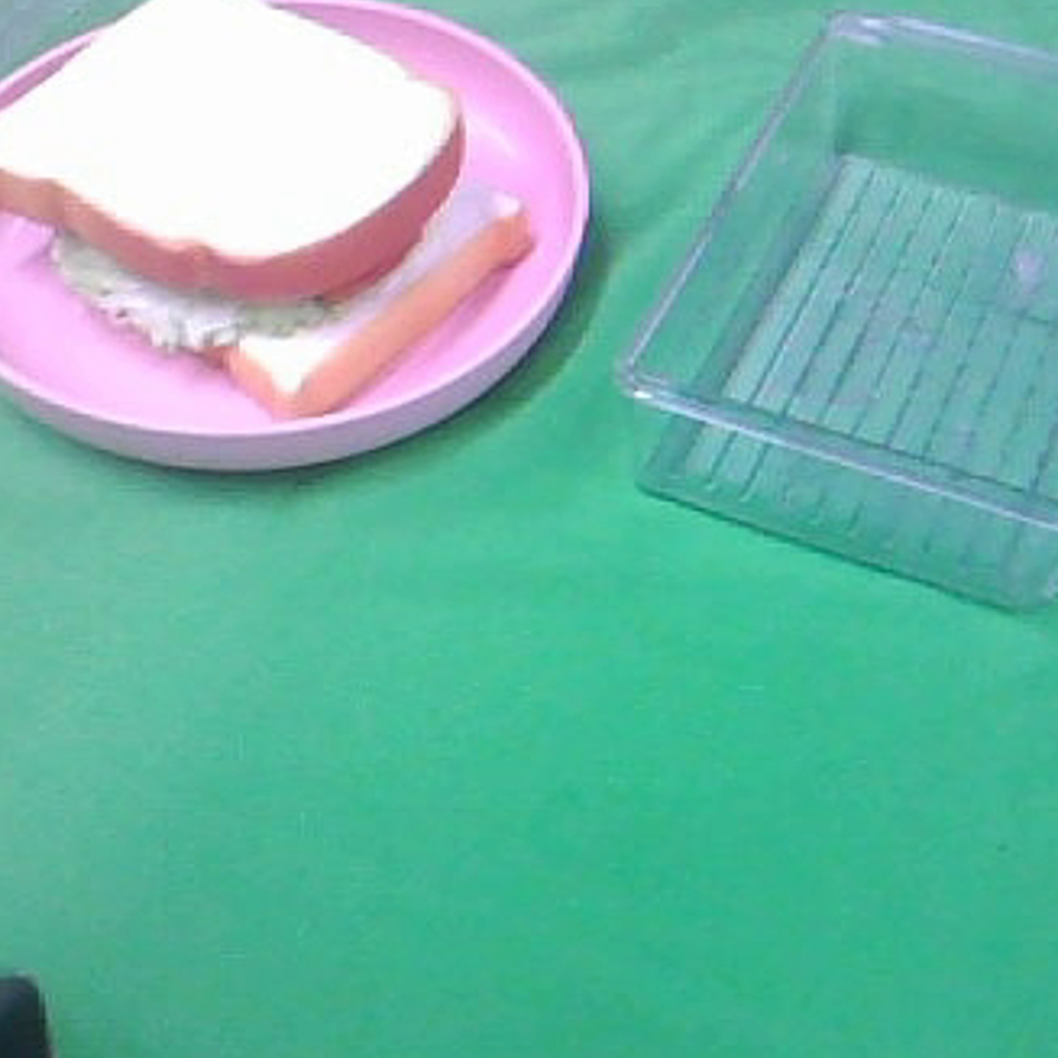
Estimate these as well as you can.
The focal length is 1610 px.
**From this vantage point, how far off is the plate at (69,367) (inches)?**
Roughly 19 in from the viewpoint.

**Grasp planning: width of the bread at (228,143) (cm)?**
Roughly 13 cm.

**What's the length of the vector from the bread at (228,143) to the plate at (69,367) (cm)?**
Just about 8 cm.

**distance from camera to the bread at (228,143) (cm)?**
It's about 48 cm away.

